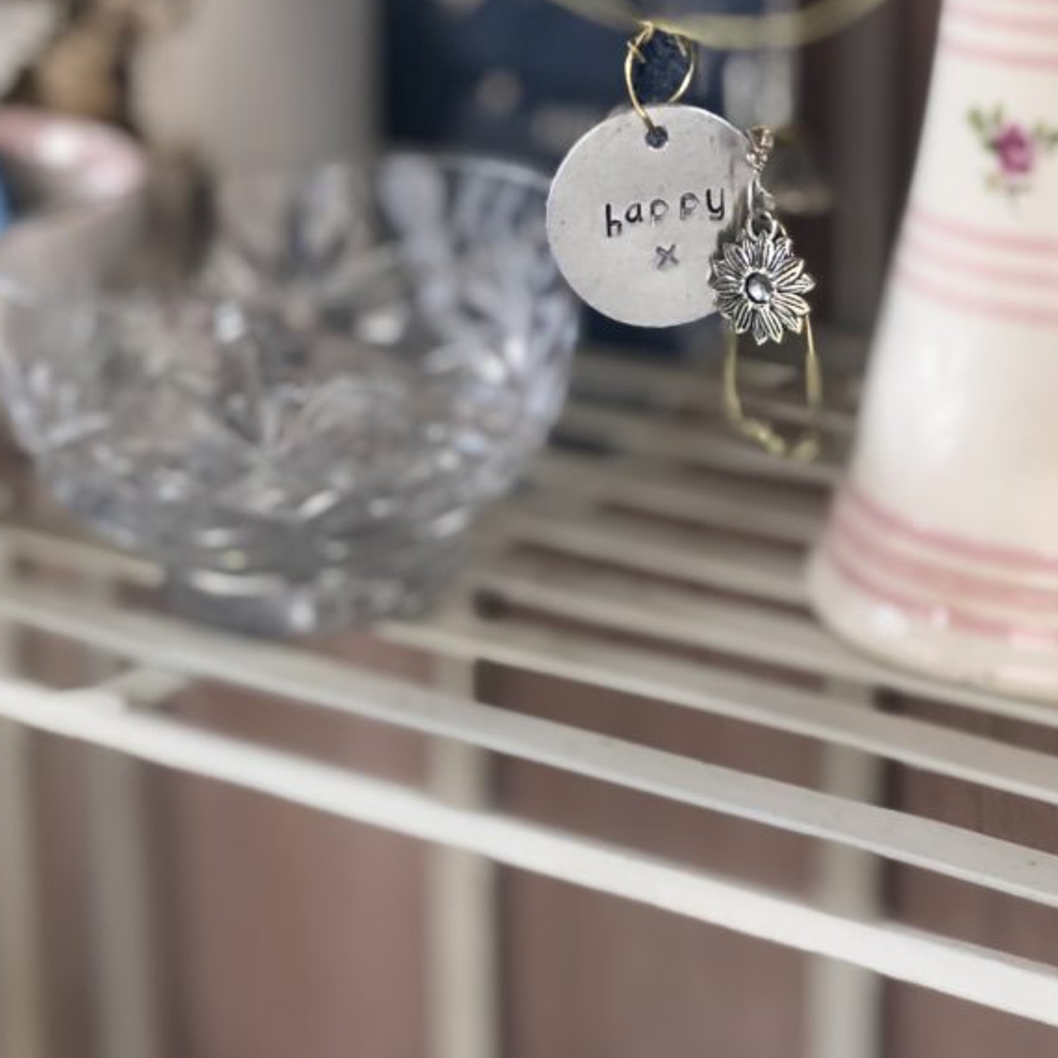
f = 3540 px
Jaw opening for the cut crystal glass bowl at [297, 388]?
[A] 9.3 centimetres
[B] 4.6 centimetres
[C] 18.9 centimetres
[A] 9.3 centimetres

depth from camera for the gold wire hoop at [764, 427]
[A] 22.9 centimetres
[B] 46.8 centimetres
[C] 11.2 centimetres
[B] 46.8 centimetres

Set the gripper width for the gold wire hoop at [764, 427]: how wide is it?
1.4 centimetres

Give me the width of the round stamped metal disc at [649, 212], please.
2.8 centimetres

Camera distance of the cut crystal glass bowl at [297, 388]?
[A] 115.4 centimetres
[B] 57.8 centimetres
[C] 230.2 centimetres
[B] 57.8 centimetres

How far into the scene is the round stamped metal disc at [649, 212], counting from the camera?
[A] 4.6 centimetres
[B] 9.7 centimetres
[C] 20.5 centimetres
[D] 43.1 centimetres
[D] 43.1 centimetres

